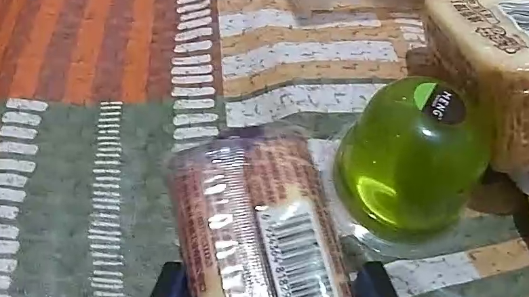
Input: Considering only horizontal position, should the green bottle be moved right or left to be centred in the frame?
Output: left
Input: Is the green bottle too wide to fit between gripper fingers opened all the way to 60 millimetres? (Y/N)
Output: N
